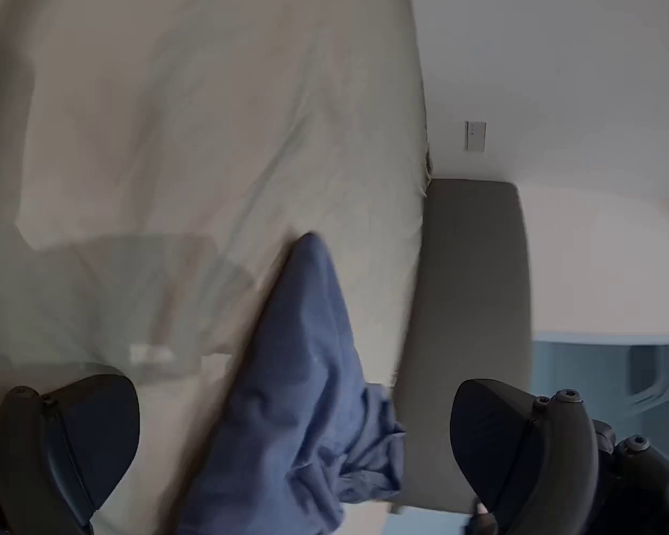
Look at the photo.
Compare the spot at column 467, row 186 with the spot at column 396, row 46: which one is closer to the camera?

The spot at column 396, row 46.

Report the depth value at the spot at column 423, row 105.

Around 111.8 cm.

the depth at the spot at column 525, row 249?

Around 117.9 cm.

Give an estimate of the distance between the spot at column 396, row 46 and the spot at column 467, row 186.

Around 111.1 cm.

